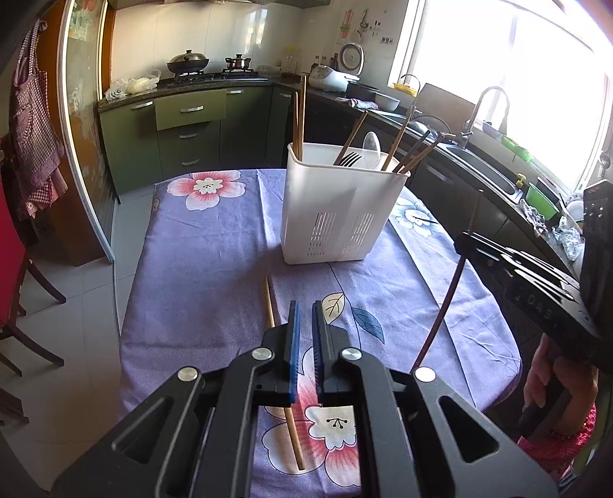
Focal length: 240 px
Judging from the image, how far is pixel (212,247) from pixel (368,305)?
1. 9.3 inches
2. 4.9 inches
1

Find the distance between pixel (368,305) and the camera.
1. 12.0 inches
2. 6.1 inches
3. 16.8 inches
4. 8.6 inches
1

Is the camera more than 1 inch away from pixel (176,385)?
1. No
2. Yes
2

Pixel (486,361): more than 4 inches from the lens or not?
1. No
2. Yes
2

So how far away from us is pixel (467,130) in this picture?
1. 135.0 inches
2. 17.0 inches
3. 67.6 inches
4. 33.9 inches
4

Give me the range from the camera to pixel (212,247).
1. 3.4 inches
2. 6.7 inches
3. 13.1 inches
3

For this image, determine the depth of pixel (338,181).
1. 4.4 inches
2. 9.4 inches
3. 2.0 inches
2

